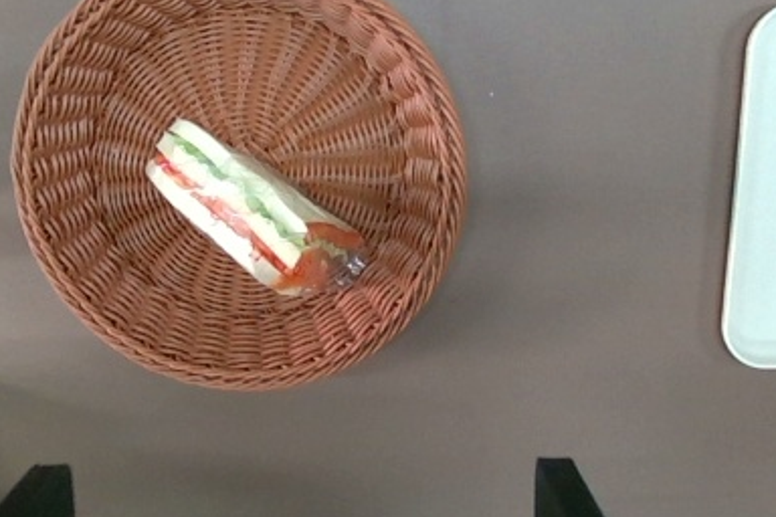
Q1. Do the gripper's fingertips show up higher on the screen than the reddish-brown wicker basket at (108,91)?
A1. no

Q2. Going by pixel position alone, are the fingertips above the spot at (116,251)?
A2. no

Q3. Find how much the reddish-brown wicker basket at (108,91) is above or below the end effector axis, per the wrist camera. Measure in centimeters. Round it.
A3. up by 5

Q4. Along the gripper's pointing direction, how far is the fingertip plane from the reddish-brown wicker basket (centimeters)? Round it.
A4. 39

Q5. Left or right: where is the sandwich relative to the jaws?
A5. left

